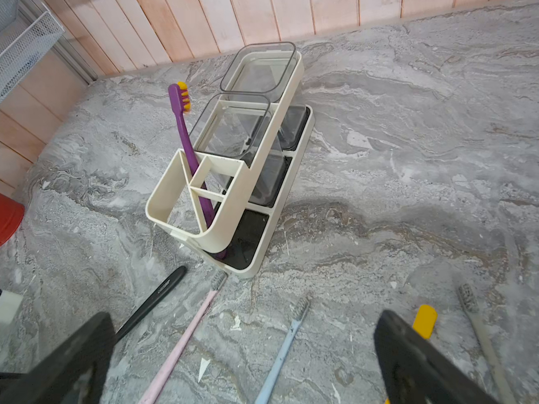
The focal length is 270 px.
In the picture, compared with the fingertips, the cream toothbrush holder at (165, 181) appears higher.
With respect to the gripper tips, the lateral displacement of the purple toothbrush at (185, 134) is 6.0 cm to the left.
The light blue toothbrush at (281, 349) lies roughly 19.4 cm from the fingertips.
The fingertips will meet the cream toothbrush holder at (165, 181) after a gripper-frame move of 8.2 cm to the left, 4.0 cm down and 17.5 cm forward.
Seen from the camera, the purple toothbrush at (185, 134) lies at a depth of 25.9 cm.
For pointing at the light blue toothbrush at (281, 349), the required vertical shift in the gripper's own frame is down.
